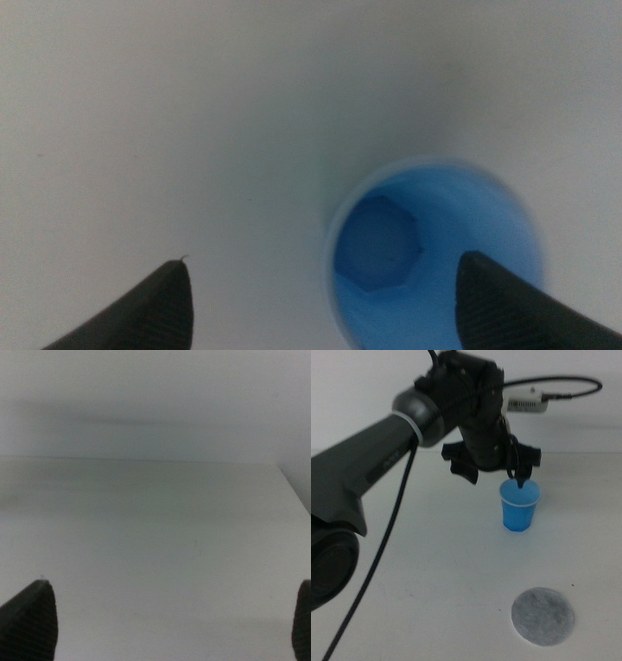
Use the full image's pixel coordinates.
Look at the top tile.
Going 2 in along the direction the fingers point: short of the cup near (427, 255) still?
Yep.
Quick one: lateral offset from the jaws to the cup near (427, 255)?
Right: 5.0 cm.
